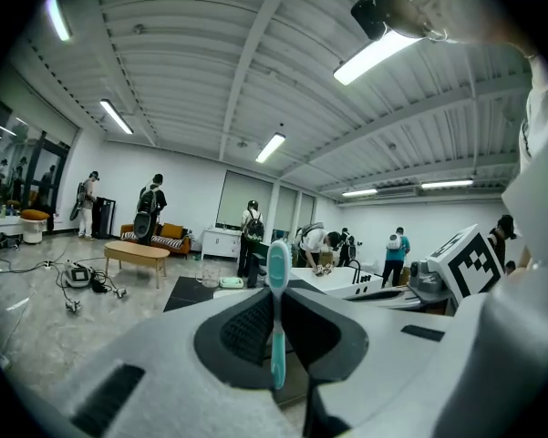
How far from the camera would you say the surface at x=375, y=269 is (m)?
It's about 3.82 meters away.

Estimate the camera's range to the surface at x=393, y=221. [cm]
Somewhere near 370 centimeters.

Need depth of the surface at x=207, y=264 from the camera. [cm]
294 centimeters.

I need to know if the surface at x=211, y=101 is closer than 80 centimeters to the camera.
no

